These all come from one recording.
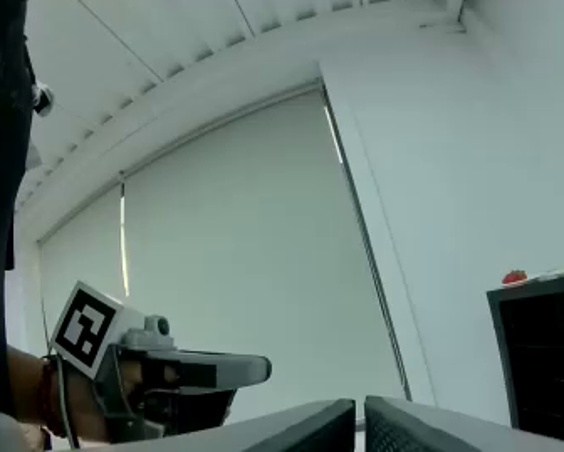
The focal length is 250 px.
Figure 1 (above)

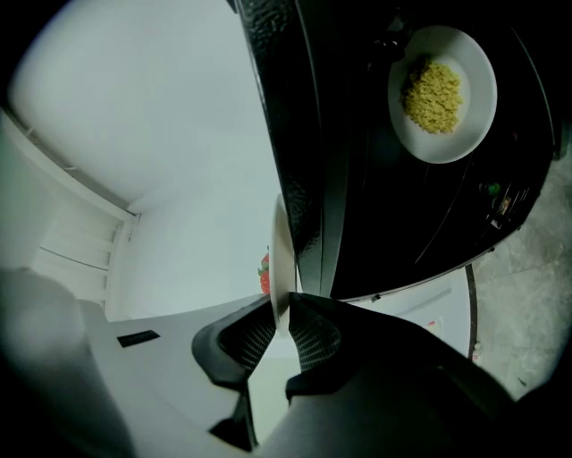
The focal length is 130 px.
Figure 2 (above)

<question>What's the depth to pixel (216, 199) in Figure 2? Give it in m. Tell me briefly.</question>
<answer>It's 0.79 meters away.</answer>
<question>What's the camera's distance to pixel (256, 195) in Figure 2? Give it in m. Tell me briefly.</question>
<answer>Its depth is about 0.74 meters.</answer>
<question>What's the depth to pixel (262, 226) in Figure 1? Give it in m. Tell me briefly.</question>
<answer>1.53 meters or so.</answer>
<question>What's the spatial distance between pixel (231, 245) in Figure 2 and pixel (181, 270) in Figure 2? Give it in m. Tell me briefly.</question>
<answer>I get 0.39 meters.</answer>
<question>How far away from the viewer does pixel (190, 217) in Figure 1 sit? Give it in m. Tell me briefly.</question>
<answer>The depth is 1.75 meters.</answer>
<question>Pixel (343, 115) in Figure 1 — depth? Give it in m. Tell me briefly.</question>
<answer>1.36 meters.</answer>
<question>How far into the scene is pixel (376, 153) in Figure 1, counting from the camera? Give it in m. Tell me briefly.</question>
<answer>Its depth is about 1.22 meters.</answer>
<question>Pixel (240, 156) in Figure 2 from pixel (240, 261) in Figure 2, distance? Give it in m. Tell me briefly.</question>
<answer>Approximately 0.59 meters.</answer>
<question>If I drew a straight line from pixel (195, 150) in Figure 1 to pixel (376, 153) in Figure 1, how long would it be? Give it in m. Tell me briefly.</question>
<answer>~1.29 meters</answer>
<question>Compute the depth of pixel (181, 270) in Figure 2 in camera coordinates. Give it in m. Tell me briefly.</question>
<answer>About 0.69 meters.</answer>
